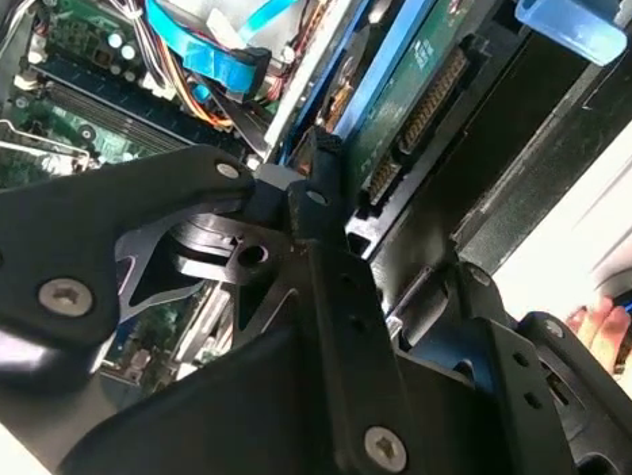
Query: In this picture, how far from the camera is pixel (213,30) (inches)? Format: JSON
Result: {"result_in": 11.0}
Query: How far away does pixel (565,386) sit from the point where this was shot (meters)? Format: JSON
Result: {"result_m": 0.106}
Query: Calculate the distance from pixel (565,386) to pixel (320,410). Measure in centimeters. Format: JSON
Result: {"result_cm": 6.2}
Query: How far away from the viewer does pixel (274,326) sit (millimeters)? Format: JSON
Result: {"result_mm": 96}
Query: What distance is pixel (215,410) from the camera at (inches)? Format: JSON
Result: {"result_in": 2.7}
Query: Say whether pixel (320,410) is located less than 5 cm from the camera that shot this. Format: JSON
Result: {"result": false}
